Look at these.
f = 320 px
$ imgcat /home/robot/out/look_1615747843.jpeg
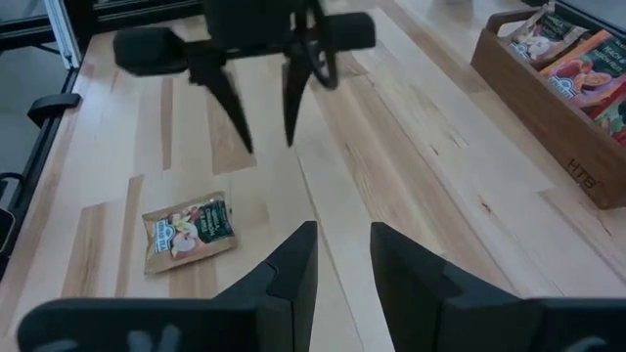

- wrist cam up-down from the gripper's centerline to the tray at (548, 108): up by 1.1 centimeters
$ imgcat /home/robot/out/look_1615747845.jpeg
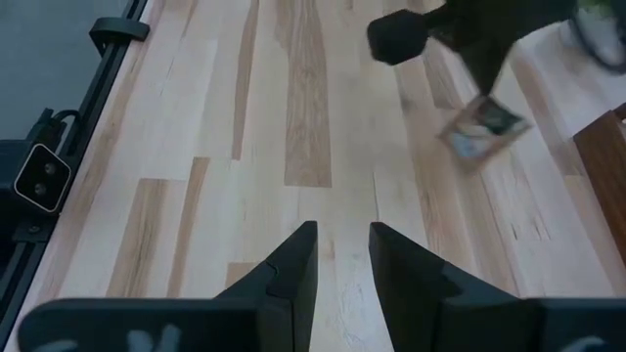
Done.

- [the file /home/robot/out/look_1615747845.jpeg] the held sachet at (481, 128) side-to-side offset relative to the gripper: right by 15.5 centimeters
